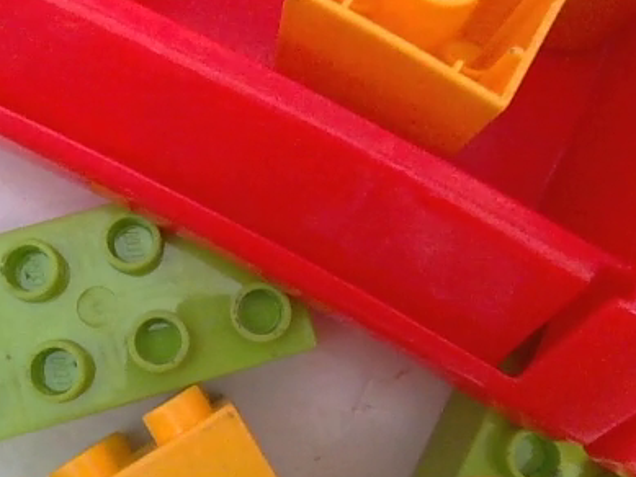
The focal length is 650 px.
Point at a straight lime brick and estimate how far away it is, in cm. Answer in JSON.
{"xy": [30, 329], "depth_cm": 10.0}
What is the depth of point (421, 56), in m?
0.080
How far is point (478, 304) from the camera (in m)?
0.080
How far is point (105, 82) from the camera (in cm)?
7.9
